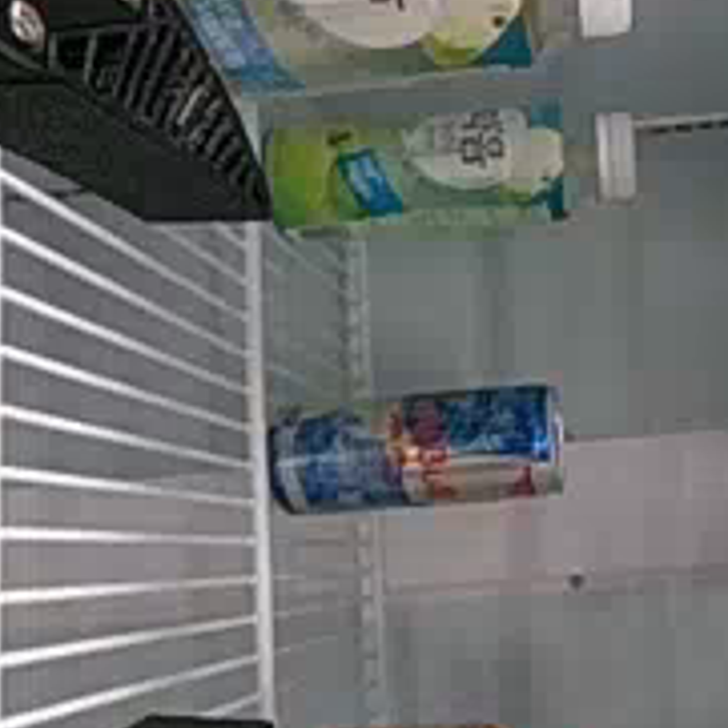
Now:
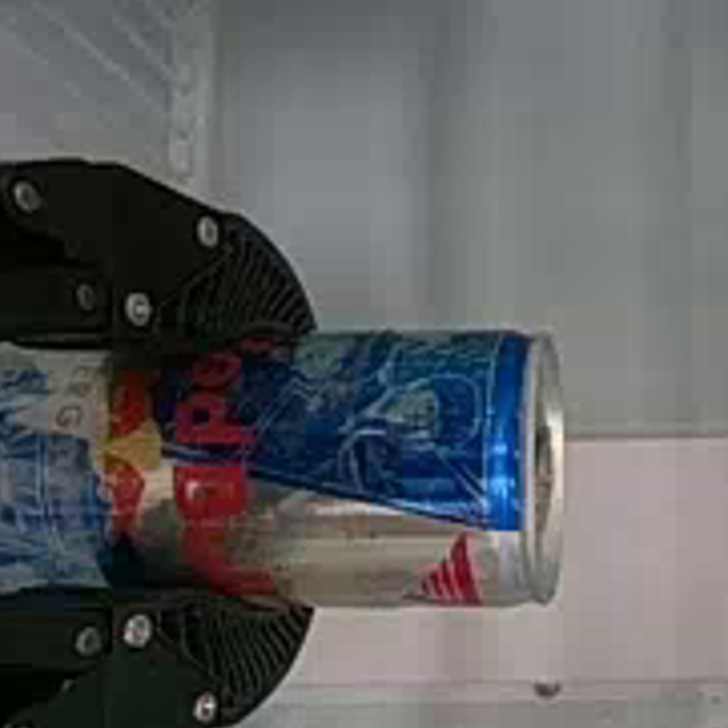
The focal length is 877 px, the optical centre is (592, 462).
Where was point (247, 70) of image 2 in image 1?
[382, 239]
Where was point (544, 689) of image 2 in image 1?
[576, 580]
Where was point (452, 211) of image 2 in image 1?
[506, 315]
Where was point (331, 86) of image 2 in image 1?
[431, 246]
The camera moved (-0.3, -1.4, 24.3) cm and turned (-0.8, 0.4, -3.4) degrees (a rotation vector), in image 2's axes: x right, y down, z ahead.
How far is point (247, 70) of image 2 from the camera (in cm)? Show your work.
Match in image 1: (382, 239)
Lens distortion: small
With the camera's turn undone = (382, 239) rotated by (0.8, -0.4, 3.4) degrees = (389, 213)
Disparity in y = 213 - 70 = 143 px
Pixels from centre = 213 - 462 = -249 px
Depth = (focal length · move down - pixels from centre · move ahead) / disparity = (877 · (-1.4) - (-249) · 24.3) / 143 = (-1227.8 - (-6050.7)) / 143 = 4822.9 / 143 = 33.7 cm
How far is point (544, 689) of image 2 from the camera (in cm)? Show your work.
Match in image 1: (576, 580)
Lens distortion: small
With the camera's turn undone = (576, 580) rotated by (0.8, -0.4, 3.4) degrees = (563, 566)
Disparity in y = 566 - 689 = -123 px
Pixels from centre = 566 - 462 = 104 px
Depth = (focal length · move down - pixels from centre · move ahead) / disparity = (877 · (-1.4) - 104 · 24.3) / (-123) = (-1227.8 - 2527.2) / (-123) = -3755 / (-123) = 30.5 cm
